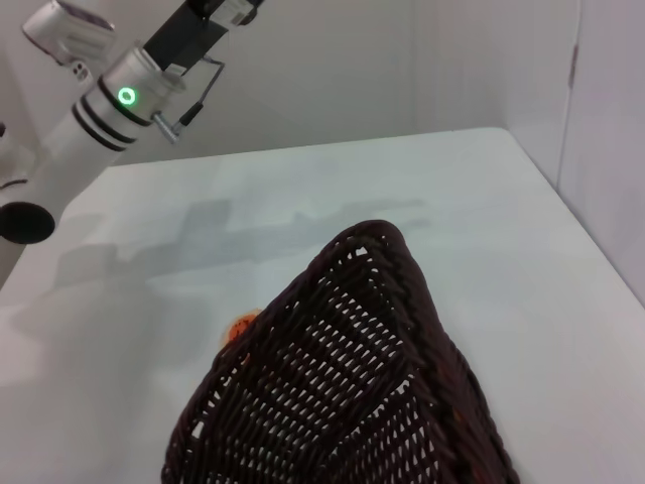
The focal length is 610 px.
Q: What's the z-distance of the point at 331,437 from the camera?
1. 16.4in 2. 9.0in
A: 1. 16.4in
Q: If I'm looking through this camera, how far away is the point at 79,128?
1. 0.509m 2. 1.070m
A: 1. 0.509m
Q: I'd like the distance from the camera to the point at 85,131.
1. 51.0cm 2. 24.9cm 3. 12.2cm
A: 1. 51.0cm
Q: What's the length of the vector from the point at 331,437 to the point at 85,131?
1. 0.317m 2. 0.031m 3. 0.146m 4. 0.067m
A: 1. 0.317m
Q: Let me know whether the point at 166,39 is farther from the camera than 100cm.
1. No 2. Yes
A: 1. No
